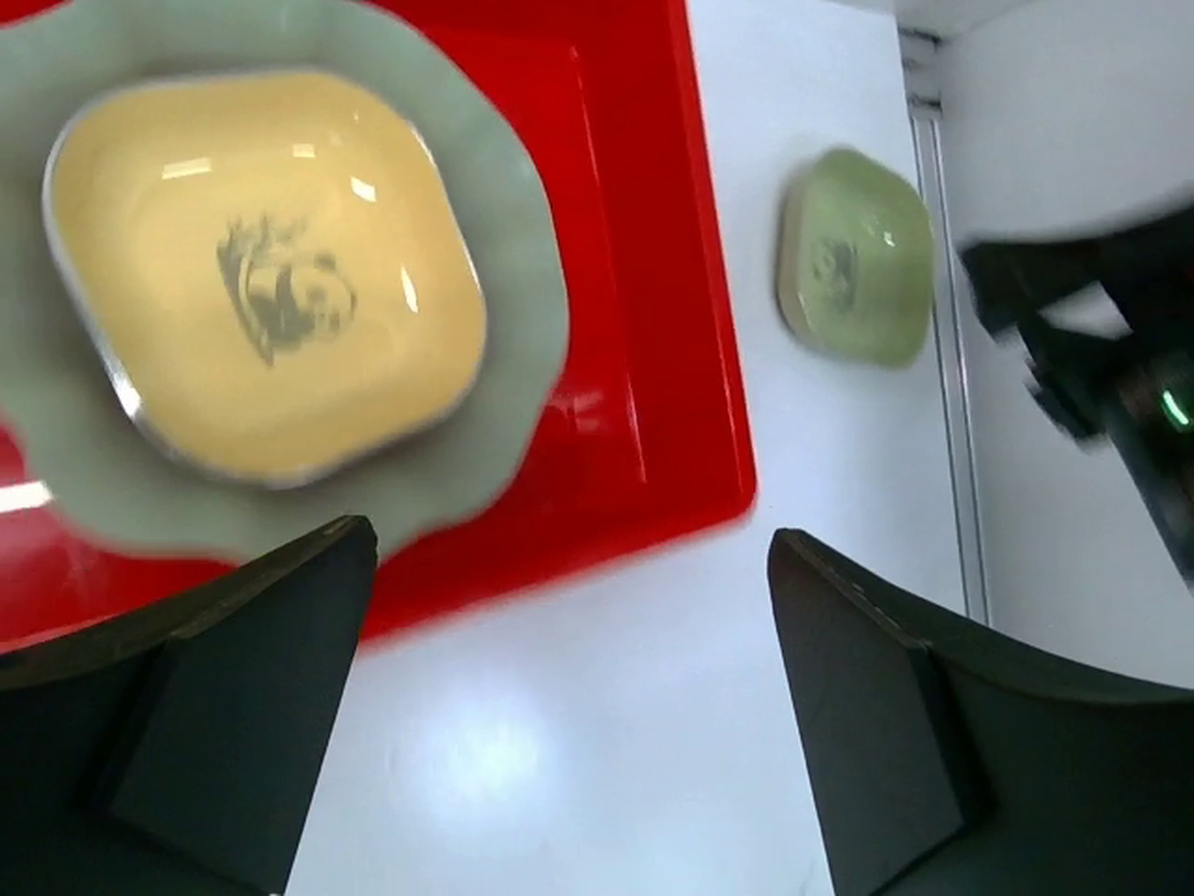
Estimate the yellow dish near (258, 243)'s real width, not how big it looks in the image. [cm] 14.3
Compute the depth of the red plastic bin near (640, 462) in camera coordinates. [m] 0.428
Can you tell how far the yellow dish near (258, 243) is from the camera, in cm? 29.7
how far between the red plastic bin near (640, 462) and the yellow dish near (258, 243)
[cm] 22.8
